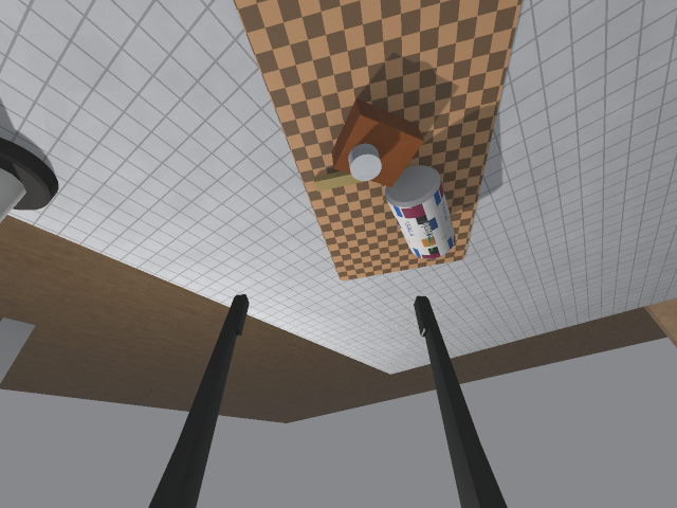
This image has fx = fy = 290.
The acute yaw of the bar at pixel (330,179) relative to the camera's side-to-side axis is 12°.
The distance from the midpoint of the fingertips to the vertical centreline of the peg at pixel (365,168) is 7.4 centimeters.
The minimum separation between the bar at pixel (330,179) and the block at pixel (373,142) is 0.4 centimeters.
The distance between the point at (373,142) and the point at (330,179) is 7.9 centimeters.
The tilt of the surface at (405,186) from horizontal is 90°.
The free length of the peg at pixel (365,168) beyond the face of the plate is 1.9 centimeters.
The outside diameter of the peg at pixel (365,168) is 3.2 centimeters.
